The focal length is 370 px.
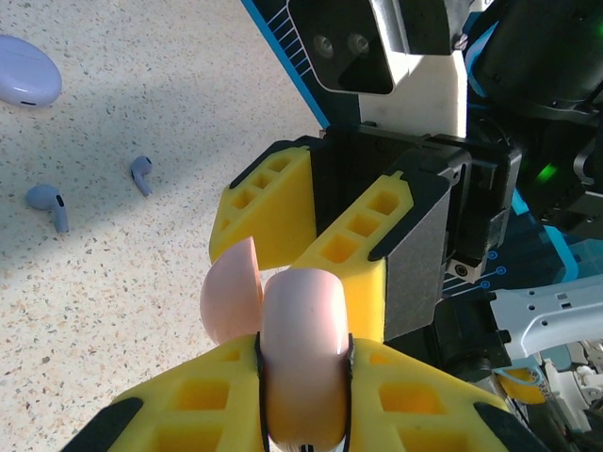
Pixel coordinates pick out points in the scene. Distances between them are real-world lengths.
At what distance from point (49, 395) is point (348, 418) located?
19.4 centimetres

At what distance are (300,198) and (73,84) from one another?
241 millimetres

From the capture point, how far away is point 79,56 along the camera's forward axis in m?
0.304

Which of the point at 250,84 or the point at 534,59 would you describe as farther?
the point at 250,84

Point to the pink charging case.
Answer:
(304,357)

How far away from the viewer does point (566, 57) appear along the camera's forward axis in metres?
0.159

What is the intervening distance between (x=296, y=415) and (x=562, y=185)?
205 millimetres

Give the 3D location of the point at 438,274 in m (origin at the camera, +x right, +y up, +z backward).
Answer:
(0.050, -0.018, -0.132)

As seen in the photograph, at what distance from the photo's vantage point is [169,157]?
33.6cm

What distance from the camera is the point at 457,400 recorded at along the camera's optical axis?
0.063 meters

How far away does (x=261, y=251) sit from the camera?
0.157 m

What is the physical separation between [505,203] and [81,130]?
0.288 metres

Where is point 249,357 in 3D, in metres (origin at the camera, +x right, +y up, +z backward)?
(-0.011, -0.028, -0.078)

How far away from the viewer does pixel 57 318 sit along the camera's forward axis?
0.213 metres

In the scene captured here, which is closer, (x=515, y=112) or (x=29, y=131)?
(x=515, y=112)

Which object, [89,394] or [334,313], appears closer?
[334,313]

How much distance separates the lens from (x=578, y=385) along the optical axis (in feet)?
3.678

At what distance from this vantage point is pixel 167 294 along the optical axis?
0.275m

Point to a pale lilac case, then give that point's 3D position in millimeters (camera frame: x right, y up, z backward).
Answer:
(24,71), at (-183, 102, -239)
